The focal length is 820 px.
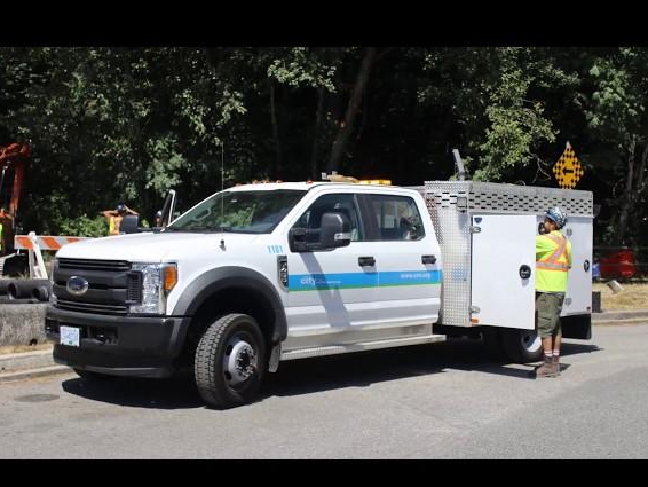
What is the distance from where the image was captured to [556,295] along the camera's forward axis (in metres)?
9.08

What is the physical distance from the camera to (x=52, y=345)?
9085mm

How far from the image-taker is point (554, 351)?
9.12 m

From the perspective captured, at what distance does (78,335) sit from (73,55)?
35.3 feet

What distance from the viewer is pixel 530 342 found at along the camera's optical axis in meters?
10.0

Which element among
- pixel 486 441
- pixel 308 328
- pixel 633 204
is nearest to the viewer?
pixel 486 441

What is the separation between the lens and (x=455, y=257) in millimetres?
9395

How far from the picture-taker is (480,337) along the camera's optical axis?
33.3 ft

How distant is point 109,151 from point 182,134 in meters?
1.69

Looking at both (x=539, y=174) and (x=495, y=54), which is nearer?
(x=495, y=54)

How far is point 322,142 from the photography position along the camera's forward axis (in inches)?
790

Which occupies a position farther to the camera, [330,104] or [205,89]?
[330,104]

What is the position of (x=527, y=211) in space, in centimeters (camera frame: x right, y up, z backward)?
(248, 39, -998)

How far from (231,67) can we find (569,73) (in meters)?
8.58

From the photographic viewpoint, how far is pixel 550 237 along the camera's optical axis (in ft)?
29.4

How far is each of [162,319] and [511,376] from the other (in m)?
4.37

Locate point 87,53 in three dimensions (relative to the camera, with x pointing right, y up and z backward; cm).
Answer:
(-474, 381, -1646)

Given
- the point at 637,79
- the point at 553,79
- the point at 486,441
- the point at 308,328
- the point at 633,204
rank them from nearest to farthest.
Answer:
1. the point at 486,441
2. the point at 308,328
3. the point at 637,79
4. the point at 633,204
5. the point at 553,79

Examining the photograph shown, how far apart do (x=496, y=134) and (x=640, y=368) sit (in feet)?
35.1

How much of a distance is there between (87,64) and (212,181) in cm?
368

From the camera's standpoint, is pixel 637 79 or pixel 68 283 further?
pixel 637 79

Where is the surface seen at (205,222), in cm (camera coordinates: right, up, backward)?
(-122, 21, -844)

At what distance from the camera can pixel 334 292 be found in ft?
26.7
